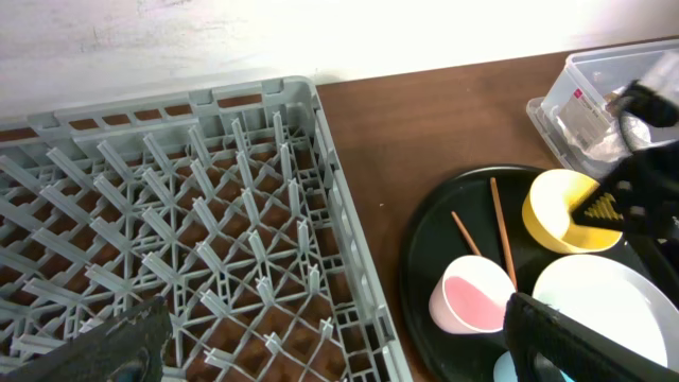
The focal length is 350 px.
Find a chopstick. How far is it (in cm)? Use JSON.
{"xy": [493, 181], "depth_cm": 51.4}
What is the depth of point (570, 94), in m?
0.53
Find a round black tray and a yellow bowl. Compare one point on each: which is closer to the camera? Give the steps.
Round black tray: at (458, 356), depth ≈ 39.4 cm
Yellow bowl: at (562, 186), depth ≈ 49.4 cm
Depths: 39.4 < 49.4
Answer: round black tray
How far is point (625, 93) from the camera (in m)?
0.30
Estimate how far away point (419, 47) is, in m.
0.60
